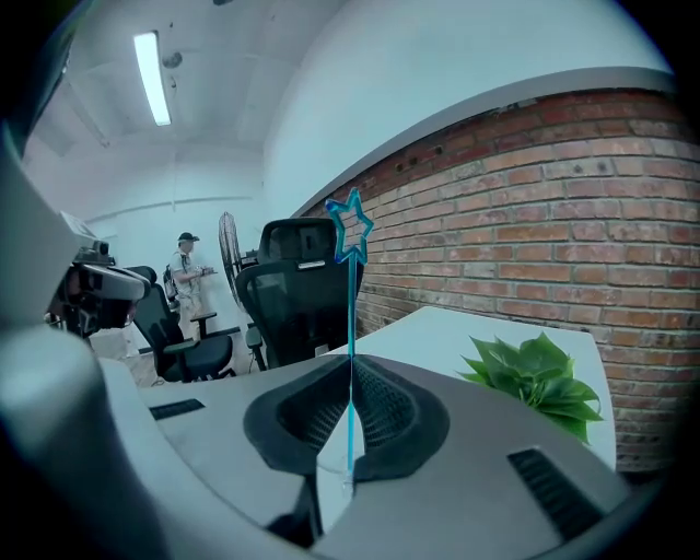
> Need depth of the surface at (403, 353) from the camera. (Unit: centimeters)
About 39.1 cm.
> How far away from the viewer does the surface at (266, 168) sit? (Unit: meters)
About 2.156 m.
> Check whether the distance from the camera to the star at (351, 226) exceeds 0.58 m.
Yes.
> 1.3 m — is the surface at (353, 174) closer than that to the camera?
Yes.
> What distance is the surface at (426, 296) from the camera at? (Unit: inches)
About 26.9 in.
